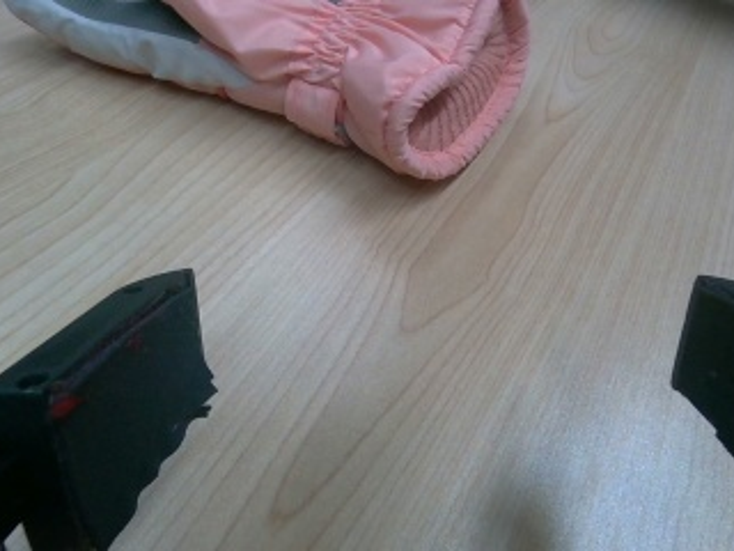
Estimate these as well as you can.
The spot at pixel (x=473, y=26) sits 163 mm from the camera.
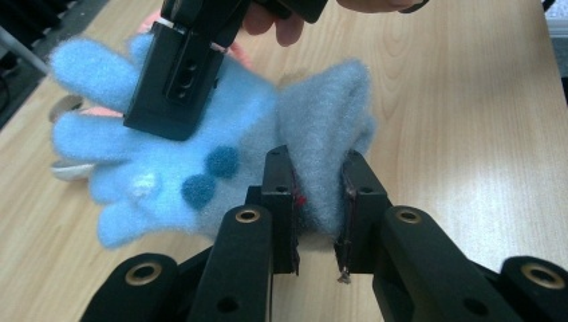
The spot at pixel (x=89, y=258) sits 248 mm from the camera.
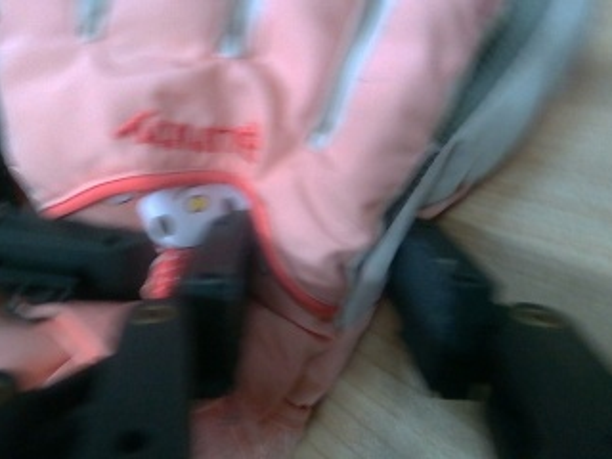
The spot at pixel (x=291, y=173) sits 90 mm from the camera.
